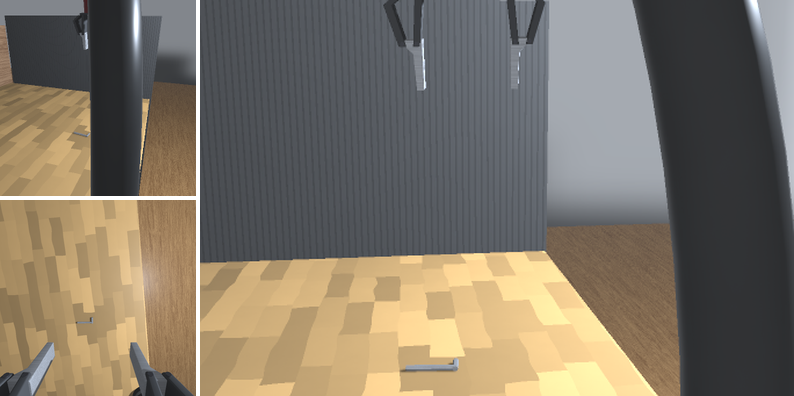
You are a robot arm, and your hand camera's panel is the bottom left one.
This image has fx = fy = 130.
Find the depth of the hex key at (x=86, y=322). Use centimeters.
45.0 centimeters.
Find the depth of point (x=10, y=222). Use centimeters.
41.9 centimeters.
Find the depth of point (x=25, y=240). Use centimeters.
42.5 centimeters.
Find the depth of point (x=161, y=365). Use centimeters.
141.9 centimeters.
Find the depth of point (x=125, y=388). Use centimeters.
48.5 centimeters.
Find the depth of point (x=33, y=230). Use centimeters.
42.2 centimeters.
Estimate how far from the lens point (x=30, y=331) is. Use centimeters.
46.0 centimeters.
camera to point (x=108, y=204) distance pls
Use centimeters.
41.1 centimeters.
